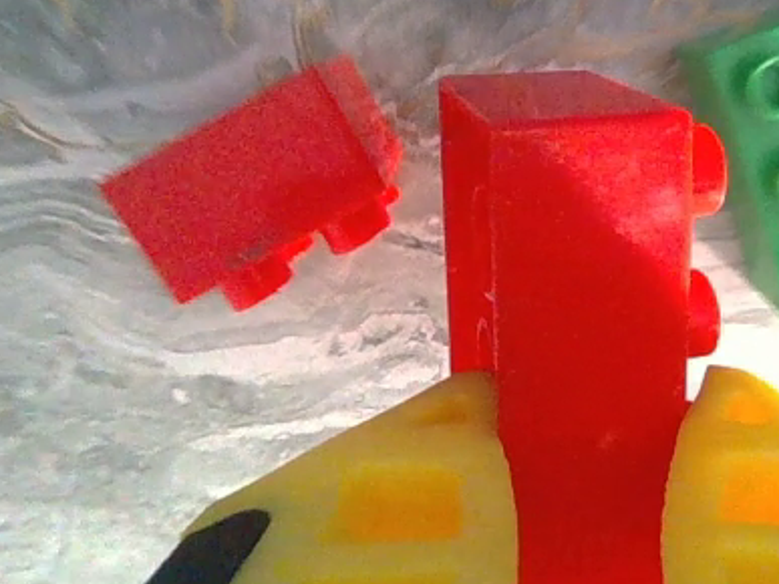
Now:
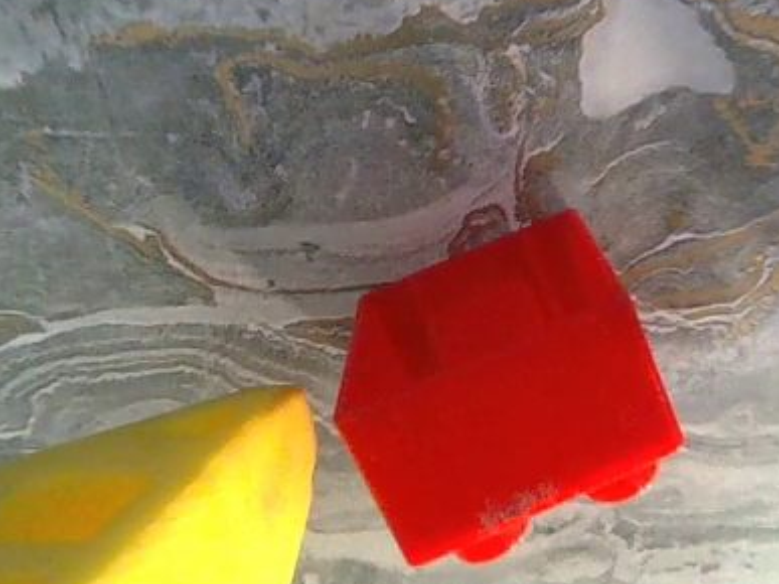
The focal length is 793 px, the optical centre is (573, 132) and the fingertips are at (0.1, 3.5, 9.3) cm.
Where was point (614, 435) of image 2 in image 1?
[330, 183]
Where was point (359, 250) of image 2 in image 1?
[173, 105]
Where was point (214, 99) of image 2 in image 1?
out of view
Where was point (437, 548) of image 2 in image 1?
[198, 286]
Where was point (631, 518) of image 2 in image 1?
[444, 324]
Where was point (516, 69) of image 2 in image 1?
out of view
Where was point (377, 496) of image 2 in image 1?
[143, 248]
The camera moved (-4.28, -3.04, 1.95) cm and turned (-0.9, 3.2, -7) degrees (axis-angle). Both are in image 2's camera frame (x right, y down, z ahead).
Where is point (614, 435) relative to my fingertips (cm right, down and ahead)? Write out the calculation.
In image 1: (330, 183)
Lens distortion: small
Without the rotation = (330, 183) rotated by (0.9, -3.2, 7) degrees = (277, 138)
Parallax in x = 277 - 614 = -337 px
Pixels from centre = 277 - 573 = -296 px
Depth = (focal length * move right - pixels from centre * move ahead) / parallax = (793 * (-4.28) - (-296) * 1.95) / (-337) = (-3394.04 - (-577.2)) / (-337) = -2816.84 / (-337) = 8.4 cm
Right of the camera = (x - centre x) * depth / focal length = (614 - 573) * 8.4 / 793 = 0.4 cm
Down from the camera = (y - centre y) * depth / focal length = (435 - 132) * 8.4 / 793 = 3.2 cm
From the fingertips = (right, down, depth) - fingertips = (0.4, 3.2, 8.4) - (0.1, 3.5, 9.3) = (0.3, -0.3, -0.9) cm
Between the fingers? yes
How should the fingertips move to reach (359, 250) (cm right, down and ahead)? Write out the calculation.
In image 1: (173, 105)
Lens distortion: small
Without the rotation = (173, 105) rotated by (0.9, -3.2, 7) degrees = (123, 39)
Parallax in x = 123 - 359 = -236 px
Pixels from centre = 123 - 573 = -450 px
Depth = (focal length * move right - pixels from centre * move ahead) / parallax = (793 * (-4.28) - (-450) * 1.95) / (-236) = (-3394.04 - (-877.5)) / (-236) = -2516.54 / (-236) = 10.7 cm
Right of the camera = (x - centre x) * depth / focal length = (359 - 573) * 10.7 / 793 = -2.9 cm
Down from the camera = (y - centre y) * depth / focal length = (250 - 132) * 10.7 / 793 = 1.6 cm
From the fingertips = (right, down, depth) - fingertips = (-2.9, 1.6, 10.7) - (0.1, 3.5, 9.3) = (-3.0, -1.9, 1.4) cm
Between the fingers? no
